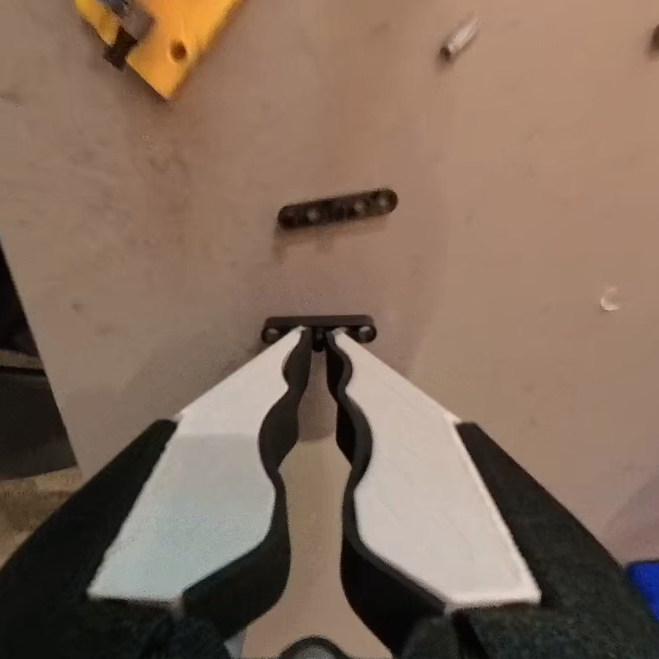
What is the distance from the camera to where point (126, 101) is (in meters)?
0.153

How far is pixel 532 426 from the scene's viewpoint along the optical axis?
0.646 feet

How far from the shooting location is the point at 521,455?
202mm

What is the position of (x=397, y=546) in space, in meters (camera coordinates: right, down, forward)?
(0.010, 0.033, 0.067)

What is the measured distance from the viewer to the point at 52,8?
0.473ft

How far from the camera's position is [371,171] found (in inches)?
6.33

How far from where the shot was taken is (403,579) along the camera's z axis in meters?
0.063

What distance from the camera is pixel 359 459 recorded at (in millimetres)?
95

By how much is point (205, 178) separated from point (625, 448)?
8.05 inches

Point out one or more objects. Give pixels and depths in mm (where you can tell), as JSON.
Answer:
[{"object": "grey table", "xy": [519, 215], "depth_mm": 166}, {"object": "short black beam", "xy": [355, 327]}]

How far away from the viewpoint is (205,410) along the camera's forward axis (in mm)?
97

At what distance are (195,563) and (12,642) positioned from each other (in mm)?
23

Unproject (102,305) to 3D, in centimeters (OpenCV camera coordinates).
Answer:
(-8.6, -0.7, 17.6)
